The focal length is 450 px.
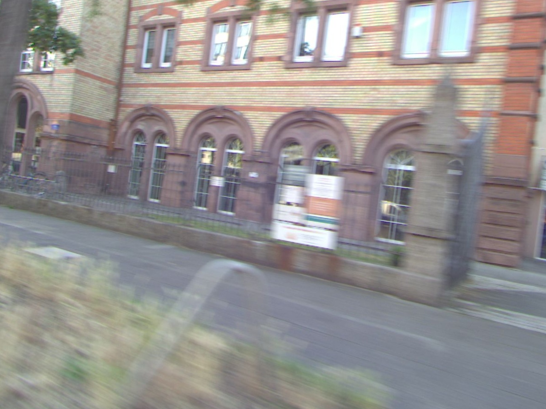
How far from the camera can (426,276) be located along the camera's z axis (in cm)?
584

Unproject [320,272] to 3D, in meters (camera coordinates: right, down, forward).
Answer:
(0.71, 0.97, 6.72)

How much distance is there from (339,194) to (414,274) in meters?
1.54

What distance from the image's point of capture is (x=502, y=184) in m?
10.6

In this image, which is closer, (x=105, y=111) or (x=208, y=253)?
(x=208, y=253)

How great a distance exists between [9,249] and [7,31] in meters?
3.25

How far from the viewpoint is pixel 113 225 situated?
359 inches

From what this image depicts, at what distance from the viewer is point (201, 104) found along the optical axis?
16.0 m

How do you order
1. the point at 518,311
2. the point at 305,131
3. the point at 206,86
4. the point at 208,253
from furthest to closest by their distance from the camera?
the point at 206,86
the point at 305,131
the point at 208,253
the point at 518,311

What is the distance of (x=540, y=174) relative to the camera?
14.7 m

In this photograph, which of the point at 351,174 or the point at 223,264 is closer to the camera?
the point at 223,264

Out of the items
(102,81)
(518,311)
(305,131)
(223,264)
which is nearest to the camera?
(518,311)

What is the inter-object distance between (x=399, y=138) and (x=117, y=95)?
11524 millimetres

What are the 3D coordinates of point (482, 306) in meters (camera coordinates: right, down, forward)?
(2.82, 1.33, 6.08)

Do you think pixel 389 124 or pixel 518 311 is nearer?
pixel 518 311

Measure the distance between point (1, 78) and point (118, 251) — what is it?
348 cm

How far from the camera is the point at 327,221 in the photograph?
672 cm

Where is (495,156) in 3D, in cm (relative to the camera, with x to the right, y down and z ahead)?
(536, -112, 1084)

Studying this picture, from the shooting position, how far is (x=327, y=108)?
43.9ft

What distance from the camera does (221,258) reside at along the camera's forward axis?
744 cm

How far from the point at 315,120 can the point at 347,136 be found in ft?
3.95

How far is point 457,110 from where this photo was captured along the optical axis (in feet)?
19.1

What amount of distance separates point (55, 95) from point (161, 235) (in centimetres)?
1136
